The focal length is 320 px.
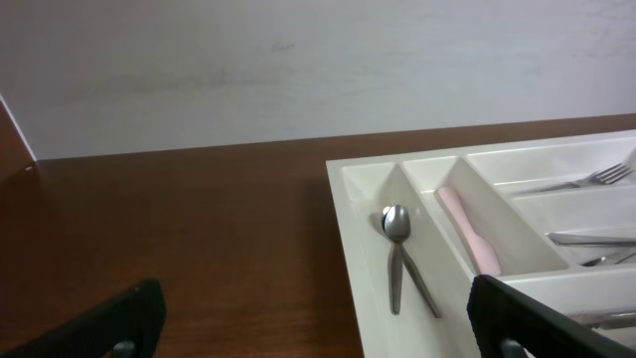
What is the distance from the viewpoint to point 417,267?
0.326m

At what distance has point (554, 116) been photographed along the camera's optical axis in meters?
0.623

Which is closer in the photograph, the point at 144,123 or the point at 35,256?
the point at 35,256

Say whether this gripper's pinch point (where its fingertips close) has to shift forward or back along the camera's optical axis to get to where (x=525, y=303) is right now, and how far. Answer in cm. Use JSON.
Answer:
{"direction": "back", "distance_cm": 2.3}

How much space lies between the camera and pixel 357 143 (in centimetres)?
59.5

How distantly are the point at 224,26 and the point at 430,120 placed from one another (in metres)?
0.407

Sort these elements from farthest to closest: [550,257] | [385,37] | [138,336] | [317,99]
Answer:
1. [317,99]
2. [385,37]
3. [550,257]
4. [138,336]

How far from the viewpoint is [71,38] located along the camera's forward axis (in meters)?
0.529

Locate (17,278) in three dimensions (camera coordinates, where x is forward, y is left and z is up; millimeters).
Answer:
(350, 329, -108)

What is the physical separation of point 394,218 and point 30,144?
698mm

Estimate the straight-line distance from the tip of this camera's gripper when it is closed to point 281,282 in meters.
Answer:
0.239

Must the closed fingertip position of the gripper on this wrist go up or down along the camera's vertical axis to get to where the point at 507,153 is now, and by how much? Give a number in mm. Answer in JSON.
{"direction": "up", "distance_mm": 68}

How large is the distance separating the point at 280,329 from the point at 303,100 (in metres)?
0.418

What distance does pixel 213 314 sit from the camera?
293mm

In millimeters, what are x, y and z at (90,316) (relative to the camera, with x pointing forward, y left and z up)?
(69, 49, -29)

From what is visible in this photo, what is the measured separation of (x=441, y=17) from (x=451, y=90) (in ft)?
0.424

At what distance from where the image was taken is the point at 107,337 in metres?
0.071

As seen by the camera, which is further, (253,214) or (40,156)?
(40,156)

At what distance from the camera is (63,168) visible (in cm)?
59.2

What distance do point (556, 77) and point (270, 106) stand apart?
525mm

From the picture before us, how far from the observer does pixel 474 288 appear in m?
0.093

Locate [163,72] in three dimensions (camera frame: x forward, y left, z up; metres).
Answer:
(0.558, 0.270, 0.188)

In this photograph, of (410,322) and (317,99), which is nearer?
(410,322)

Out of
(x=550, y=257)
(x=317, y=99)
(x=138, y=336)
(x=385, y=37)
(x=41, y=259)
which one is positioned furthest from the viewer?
(x=317, y=99)

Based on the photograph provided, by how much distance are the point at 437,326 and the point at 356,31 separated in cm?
45.6

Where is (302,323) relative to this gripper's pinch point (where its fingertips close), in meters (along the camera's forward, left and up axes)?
(0.184, 0.013, -0.091)

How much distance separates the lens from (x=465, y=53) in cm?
55.7
